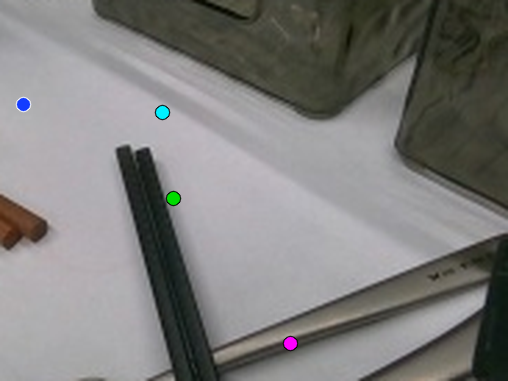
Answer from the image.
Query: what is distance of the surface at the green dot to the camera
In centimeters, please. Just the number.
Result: 21.5
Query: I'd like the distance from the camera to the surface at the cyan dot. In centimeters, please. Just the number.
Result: 25.1
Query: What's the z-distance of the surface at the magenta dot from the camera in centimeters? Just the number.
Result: 17.3
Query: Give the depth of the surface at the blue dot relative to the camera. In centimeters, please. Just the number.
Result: 25.7
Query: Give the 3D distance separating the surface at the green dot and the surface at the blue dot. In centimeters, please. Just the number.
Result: 9.4
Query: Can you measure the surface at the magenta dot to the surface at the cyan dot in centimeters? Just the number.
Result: 11.9
